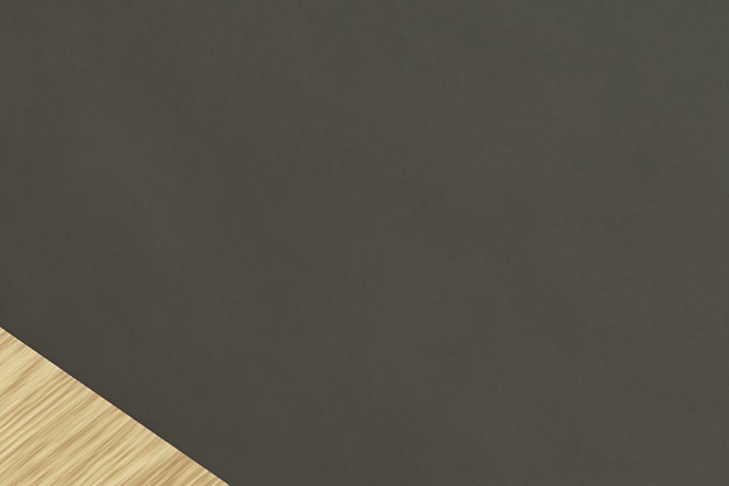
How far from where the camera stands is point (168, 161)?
0.389 m

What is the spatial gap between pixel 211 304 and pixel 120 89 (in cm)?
5.6

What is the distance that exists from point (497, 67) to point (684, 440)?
7.7 centimetres

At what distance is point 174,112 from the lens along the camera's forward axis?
377 millimetres

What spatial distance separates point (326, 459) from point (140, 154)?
83 mm

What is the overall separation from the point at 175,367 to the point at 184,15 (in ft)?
0.369

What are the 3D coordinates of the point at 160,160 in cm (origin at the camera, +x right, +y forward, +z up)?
(-4.5, 39.1, 1.8)

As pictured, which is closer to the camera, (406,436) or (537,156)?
(537,156)

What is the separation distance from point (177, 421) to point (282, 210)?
0.103m

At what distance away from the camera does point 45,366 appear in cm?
48.3

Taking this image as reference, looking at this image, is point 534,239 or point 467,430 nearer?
point 534,239

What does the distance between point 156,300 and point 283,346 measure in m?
0.044

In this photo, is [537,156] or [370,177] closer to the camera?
[537,156]

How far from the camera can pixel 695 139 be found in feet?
0.917

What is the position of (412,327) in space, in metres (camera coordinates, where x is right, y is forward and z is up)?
(0.010, 0.359, -0.017)

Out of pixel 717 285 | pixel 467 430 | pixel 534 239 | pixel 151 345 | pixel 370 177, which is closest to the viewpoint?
pixel 717 285

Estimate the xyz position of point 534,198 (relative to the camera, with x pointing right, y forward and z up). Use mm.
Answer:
(30, 313, 8)

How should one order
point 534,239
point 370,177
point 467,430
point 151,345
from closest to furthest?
1. point 534,239
2. point 370,177
3. point 467,430
4. point 151,345

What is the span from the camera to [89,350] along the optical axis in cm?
46.4

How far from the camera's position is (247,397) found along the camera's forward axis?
16.57 inches

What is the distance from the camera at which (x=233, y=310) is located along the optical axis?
1.325ft

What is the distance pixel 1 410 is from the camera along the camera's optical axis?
1.546 ft

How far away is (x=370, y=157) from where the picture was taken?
1.113ft
